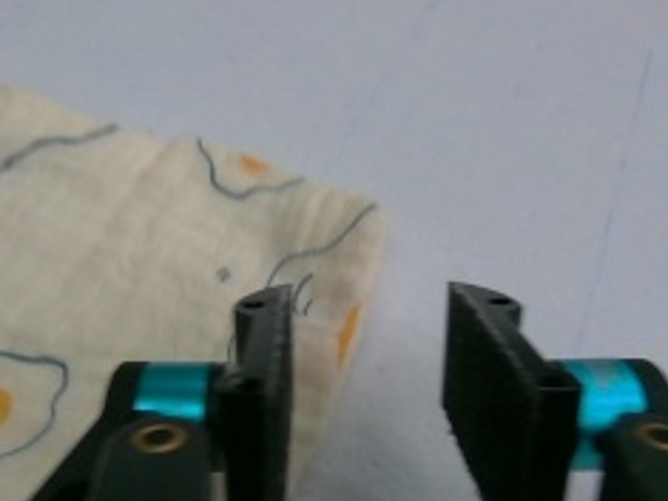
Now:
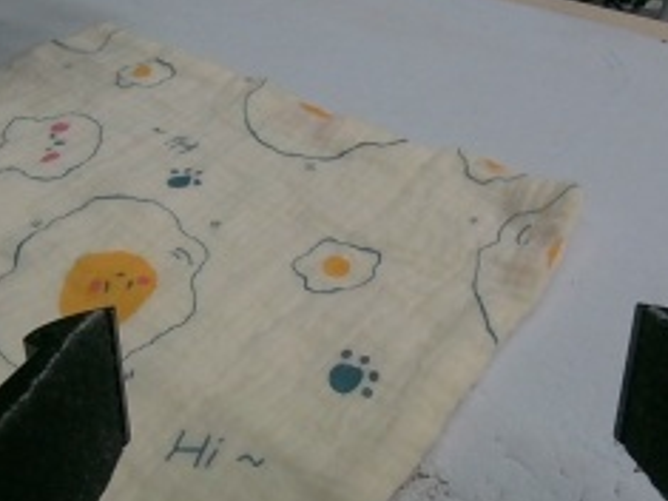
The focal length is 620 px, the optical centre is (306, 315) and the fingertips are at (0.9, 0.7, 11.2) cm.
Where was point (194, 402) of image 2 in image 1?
out of view
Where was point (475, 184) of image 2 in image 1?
[227, 200]
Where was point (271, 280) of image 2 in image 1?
out of view
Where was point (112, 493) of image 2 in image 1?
out of view
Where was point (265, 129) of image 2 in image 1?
out of view
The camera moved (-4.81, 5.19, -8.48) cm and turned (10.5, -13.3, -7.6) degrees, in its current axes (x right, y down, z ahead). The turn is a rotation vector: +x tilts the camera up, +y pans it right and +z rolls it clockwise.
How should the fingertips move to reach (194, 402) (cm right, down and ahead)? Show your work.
Same point in image 1: out of view, so can't triangulate
Depth by eye ≈ 17.9 cm
Right of the camera = (x − centre x) × depth / focal length = (194 − 306) × 17.9 / 620 = -3.2 cm
Down from the camera = (y − centre y) × depth / focal length = (402 − 315) × 17.9 / 620 = 2.5 cm
From the fingertips = (right, down, depth) − fingertips = (-3.2, 2.5, 17.9) − (0.9, 0.7, 11.2) = (-4.1, 1.8, 6.7) cm
Between the fingers? no
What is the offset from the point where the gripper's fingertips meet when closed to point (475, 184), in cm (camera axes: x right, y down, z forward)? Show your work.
Same point in image 1: (227, 200)
Lens distortion: small
Corrected for the turn = (227, 200) rotated by (-10.5, 13.3, 7.6) degrees = (380, 315)
Disparity in y = 315 − 184 = 131 px
Pixels from centre = 315 − 315 = 0 px
Depth = (focal length × move down − pixels from centre × move ahead) / disparity = (620 × 5.19 − 0 × (-8.48)) / 131 = (3217.8 − 0) / 131 = 3217.8 / 131 = 24.6 cm
Right of the camera = (x − centre x) × depth / focal length = (475 − 306) × 24.6 / 620 = 6.7 cm
Down from the camera = (y − centre y) × depth / focal length = (184 − 315) × 24.6 / 620 = -5.2 cm
From the fingertips = (right, down, depth) − fingertips = (6.7, -5.2, 24.6) − (0.9, 0.7, 11.2) = (5.8, -5.9, 13.4) cm
Between the fingers? no
